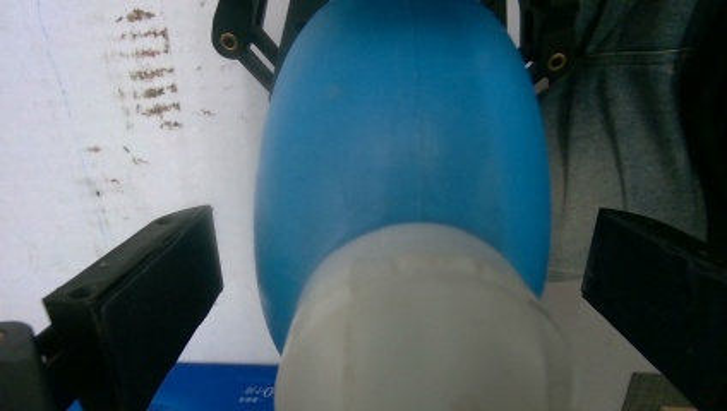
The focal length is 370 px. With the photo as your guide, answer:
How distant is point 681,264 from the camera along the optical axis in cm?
6.7

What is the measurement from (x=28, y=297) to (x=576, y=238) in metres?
0.48

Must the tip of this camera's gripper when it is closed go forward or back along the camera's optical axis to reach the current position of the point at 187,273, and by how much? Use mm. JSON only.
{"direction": "back", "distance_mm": 34}

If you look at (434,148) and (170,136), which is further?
(170,136)

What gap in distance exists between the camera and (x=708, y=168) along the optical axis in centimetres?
32.3

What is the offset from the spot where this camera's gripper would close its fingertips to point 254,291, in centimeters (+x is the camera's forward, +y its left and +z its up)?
(17.0, 9.3, -5.8)

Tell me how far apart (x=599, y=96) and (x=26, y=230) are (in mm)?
496

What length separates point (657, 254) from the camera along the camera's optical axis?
0.235 feet

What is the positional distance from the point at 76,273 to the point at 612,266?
344mm

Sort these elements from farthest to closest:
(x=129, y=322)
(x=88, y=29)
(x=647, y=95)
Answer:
1. (x=647, y=95)
2. (x=88, y=29)
3. (x=129, y=322)

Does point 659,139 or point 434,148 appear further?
point 659,139

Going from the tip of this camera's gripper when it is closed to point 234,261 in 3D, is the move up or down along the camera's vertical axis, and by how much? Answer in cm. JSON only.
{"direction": "down", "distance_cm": 3.3}

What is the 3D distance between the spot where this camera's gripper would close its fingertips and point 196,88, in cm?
19.0

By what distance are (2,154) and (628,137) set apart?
0.50 m

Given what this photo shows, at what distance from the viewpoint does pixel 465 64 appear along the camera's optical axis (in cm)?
8.0

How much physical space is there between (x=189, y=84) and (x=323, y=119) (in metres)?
0.20

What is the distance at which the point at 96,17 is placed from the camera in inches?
8.91

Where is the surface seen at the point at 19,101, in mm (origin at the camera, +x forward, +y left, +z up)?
(244, 227, 69)

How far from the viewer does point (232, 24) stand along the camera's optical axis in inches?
4.28

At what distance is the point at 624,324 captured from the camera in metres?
0.08

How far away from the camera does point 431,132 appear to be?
3.03 inches

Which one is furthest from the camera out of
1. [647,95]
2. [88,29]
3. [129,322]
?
[647,95]

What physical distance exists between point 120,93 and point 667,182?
45.2 cm

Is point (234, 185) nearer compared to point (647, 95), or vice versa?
point (234, 185)

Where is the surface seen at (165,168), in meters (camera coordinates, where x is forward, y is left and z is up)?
(0.255, 0.137, 0.026)

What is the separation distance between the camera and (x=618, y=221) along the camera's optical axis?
0.08 meters

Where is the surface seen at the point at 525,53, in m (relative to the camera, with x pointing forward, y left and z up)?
(0.093, -0.041, 0.038)
